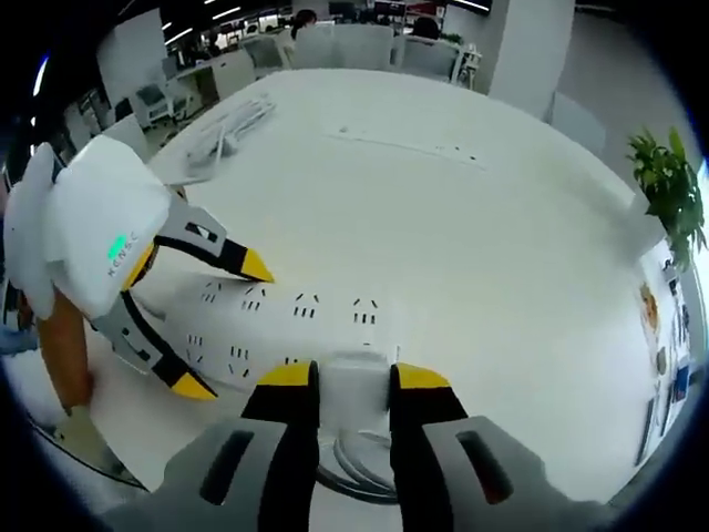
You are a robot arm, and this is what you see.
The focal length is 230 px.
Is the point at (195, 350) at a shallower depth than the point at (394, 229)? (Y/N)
Y.
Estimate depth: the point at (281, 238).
24.0 cm from the camera.
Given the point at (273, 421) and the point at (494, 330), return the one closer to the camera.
It looks like the point at (273, 421) is nearer.
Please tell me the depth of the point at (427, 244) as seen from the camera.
23.7 cm from the camera.
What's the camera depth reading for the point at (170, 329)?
Approximately 16.2 cm.
